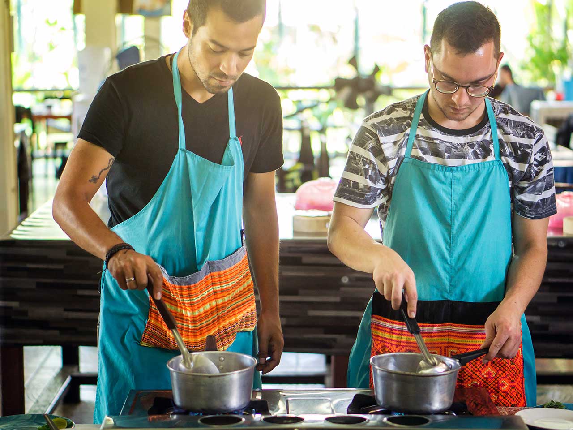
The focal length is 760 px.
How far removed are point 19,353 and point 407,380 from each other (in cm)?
195

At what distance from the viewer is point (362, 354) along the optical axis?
5.83 ft

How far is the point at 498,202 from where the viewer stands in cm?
164

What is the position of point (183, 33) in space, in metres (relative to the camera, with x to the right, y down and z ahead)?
(-0.22, -0.39, 1.62)

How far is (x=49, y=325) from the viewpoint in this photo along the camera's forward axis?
278 cm

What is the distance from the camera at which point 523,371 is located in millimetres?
1700

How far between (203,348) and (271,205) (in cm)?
39

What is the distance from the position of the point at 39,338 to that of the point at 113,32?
482 centimetres

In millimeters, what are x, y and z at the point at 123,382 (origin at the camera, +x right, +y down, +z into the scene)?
(-348, 358, 1622)

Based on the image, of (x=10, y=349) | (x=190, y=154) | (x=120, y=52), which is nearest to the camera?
(x=190, y=154)

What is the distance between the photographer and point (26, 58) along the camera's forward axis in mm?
10492

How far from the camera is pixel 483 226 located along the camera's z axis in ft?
5.40

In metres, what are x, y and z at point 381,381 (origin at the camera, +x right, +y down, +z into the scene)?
(0.16, 0.27, 1.23)

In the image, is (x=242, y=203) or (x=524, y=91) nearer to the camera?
(x=242, y=203)

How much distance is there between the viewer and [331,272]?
9.10 feet

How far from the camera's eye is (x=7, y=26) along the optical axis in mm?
4340

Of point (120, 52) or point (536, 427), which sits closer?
point (536, 427)

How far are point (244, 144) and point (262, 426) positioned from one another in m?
0.72

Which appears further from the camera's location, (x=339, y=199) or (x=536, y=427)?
(x=339, y=199)

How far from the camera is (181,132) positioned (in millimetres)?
1605

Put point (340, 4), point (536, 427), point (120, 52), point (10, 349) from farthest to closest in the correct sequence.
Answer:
point (340, 4)
point (120, 52)
point (10, 349)
point (536, 427)

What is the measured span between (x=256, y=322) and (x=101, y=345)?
0.39m

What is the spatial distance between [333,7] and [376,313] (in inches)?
374
